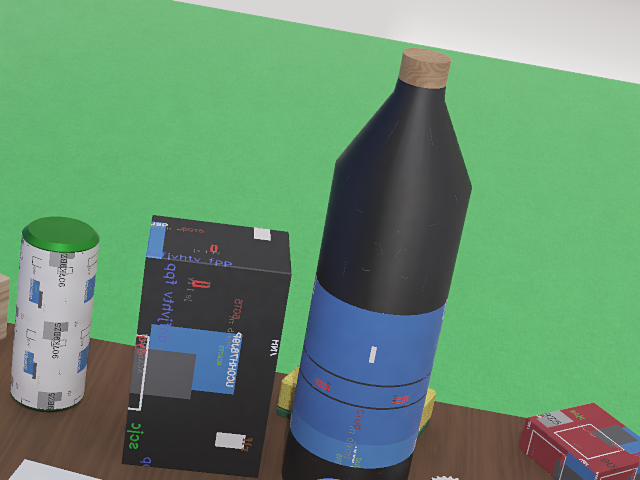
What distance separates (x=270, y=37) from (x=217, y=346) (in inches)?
165.05

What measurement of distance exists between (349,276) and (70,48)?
12.419 ft

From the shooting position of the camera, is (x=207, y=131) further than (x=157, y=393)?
Yes

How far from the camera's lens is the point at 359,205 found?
808 mm

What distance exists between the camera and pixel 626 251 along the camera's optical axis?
3.578 meters

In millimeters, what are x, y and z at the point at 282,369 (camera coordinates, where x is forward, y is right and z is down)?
(2692, -76, 264)

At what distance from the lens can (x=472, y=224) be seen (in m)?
3.579

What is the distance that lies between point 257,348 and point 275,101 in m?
3.450

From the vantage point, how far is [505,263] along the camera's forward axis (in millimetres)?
3371

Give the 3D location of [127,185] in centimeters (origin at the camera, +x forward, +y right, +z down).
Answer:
(344.5, -50.2, -14.2)

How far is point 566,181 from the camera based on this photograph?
402.0 cm

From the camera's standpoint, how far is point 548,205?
3.806 metres

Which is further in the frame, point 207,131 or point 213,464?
point 207,131

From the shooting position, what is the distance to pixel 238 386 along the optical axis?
0.883 m

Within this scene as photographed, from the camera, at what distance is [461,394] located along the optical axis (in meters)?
2.715

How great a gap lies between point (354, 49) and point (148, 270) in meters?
4.238

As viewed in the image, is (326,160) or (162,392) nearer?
(162,392)

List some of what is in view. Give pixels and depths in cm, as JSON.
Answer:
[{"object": "box", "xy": [206, 346], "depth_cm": 86.9}]
